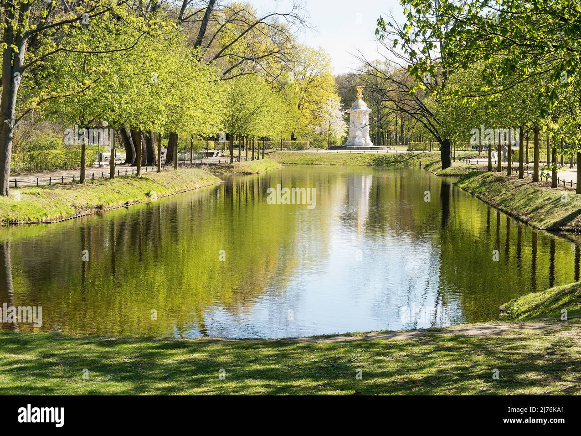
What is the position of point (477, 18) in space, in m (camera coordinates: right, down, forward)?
(3.60, -3.84, 12.93)

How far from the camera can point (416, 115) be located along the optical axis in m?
79.5

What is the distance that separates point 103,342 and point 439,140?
2438 inches

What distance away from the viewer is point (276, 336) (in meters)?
13.4

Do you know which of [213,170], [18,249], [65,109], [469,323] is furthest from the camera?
[213,170]

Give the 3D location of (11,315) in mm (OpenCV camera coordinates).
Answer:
(-5941, 2079, 14326)

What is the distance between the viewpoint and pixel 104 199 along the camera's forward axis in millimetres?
34197

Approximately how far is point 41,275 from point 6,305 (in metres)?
3.37

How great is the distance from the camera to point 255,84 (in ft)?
225

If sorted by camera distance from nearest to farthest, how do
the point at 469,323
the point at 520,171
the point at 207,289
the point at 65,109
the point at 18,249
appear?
the point at 469,323 → the point at 207,289 → the point at 18,249 → the point at 65,109 → the point at 520,171

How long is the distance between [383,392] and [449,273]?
11782mm

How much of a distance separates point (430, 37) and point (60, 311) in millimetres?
9823

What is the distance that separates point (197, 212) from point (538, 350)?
24967mm

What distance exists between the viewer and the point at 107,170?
47.0 m

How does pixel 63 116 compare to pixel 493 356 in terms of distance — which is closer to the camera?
pixel 493 356

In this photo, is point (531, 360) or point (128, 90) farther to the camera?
point (128, 90)

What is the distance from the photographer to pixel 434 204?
3930cm

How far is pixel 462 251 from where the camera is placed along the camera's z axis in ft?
76.3

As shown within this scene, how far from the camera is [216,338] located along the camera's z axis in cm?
1235

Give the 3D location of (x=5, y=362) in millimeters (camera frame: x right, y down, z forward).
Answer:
(-4170, 2109, 9848)

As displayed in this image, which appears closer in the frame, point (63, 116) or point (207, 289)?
point (207, 289)

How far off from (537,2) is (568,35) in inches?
74.8

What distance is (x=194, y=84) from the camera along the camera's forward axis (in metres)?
44.8
